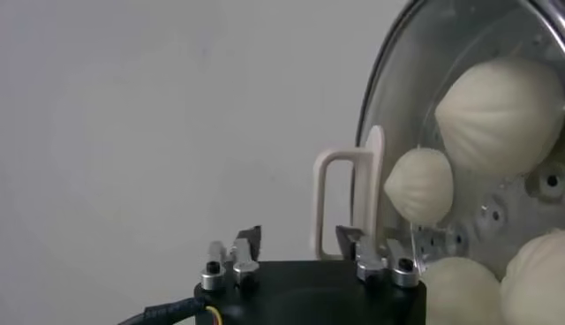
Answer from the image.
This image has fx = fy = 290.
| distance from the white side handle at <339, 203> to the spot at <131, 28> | 496 millimeters |
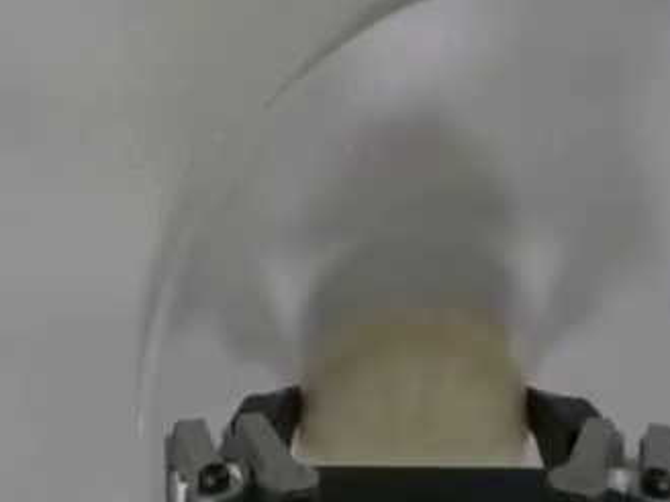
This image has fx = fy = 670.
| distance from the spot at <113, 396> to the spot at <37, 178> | 85 millimeters |
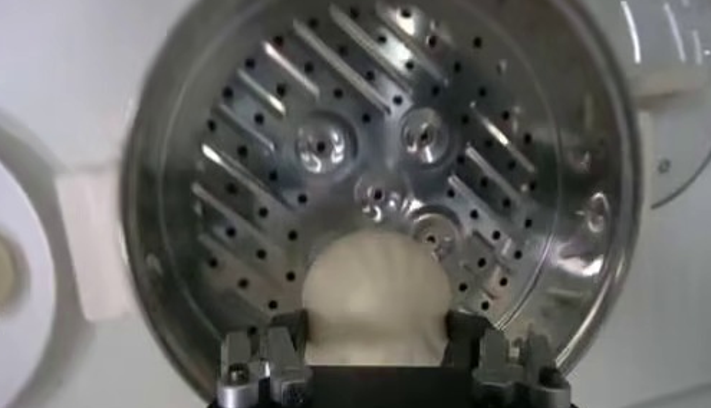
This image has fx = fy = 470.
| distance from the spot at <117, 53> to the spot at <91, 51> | 19 millimeters |
